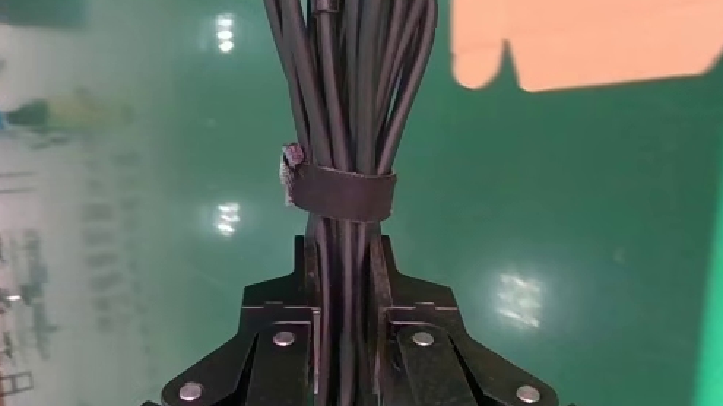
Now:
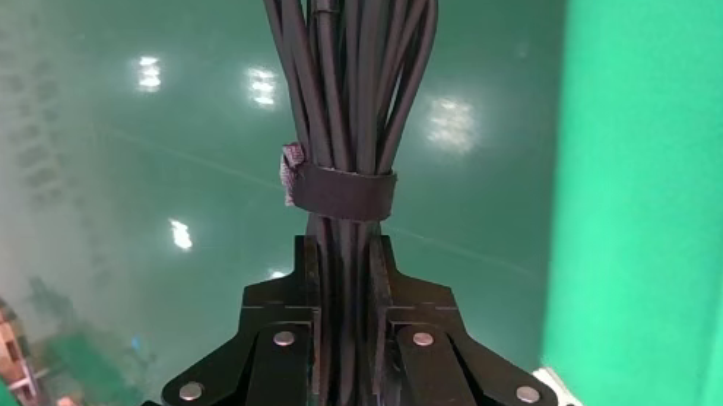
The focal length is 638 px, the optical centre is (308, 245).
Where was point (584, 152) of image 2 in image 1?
[717, 386]
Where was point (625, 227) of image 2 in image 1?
out of view
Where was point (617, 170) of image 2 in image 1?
out of view
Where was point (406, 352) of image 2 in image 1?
on the gripper
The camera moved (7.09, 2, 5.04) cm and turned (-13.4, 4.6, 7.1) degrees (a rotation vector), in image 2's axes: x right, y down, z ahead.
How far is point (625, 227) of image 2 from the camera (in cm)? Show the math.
Match in image 1: out of view, so can't triangulate
Estimated depth ≈ 42.9 cm
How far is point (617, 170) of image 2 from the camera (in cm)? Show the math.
Match in image 1: out of view, so can't triangulate
Estimated depth ≈ 41.8 cm
